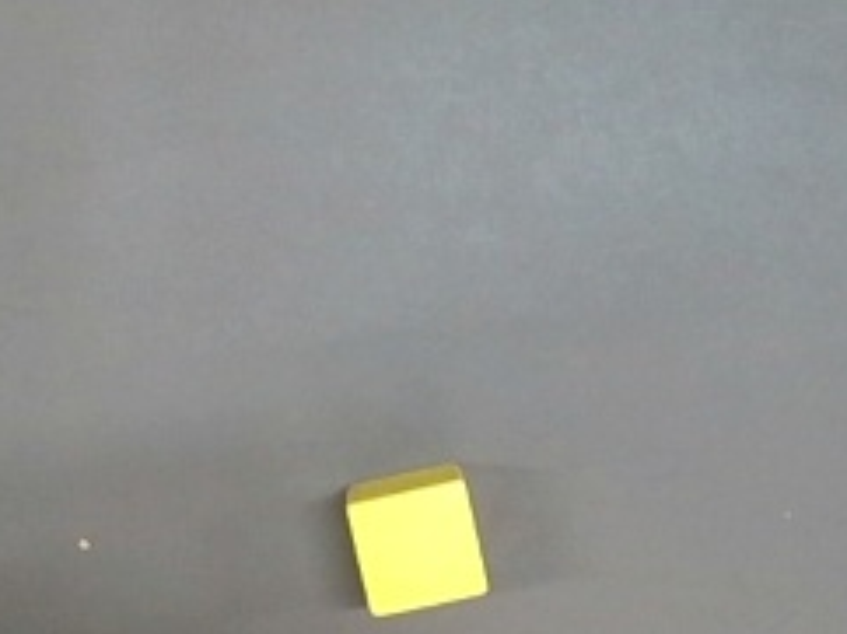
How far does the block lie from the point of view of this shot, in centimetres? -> ~55.2 centimetres
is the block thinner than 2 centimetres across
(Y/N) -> N
